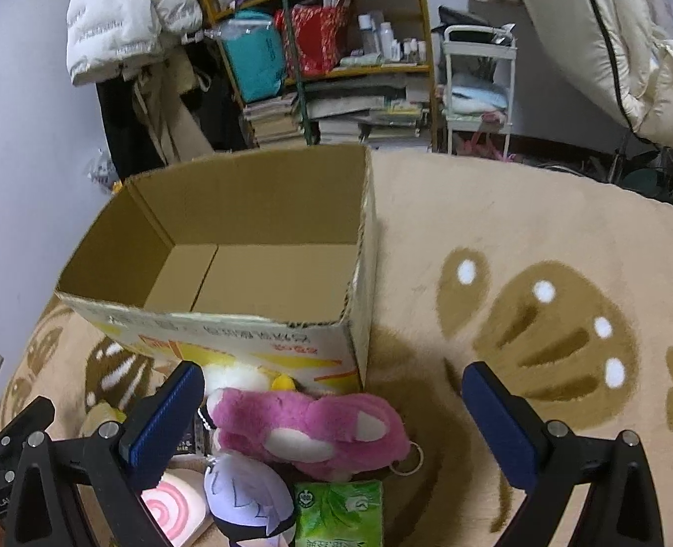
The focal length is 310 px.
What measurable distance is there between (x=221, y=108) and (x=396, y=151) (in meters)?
0.94

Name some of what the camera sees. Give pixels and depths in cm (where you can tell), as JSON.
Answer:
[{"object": "pink swirl cushion", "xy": [171, 512], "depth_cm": 12.4}, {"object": "green tissue pack", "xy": [340, 532], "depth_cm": 12.8}, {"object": "purple-haired doll", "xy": [251, 497], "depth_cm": 12.4}, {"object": "empty cardboard box", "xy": [255, 314]}, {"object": "cream recliner", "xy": [632, 46]}, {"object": "white cart", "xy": [478, 86], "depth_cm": 73.0}]

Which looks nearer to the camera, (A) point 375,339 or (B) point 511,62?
(A) point 375,339

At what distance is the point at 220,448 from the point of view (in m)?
0.16

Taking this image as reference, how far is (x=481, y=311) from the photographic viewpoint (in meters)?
0.23

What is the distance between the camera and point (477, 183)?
344mm

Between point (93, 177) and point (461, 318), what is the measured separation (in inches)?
51.02

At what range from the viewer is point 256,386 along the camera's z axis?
0.613ft

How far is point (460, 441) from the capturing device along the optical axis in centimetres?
17.3

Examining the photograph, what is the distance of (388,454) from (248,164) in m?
0.23

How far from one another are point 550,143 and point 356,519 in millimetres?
1476

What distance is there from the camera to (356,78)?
881 mm

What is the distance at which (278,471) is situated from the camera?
17.6cm

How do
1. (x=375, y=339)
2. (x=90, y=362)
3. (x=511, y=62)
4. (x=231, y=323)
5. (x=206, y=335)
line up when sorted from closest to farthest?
(x=231, y=323)
(x=206, y=335)
(x=375, y=339)
(x=90, y=362)
(x=511, y=62)

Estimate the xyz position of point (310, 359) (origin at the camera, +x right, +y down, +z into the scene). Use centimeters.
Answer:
(-1.4, 4.7, 16.2)

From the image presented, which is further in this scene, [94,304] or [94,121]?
[94,121]

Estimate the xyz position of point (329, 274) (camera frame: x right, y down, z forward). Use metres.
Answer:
(-0.006, 0.001, 0.275)

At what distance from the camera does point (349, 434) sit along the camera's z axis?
14.5 cm
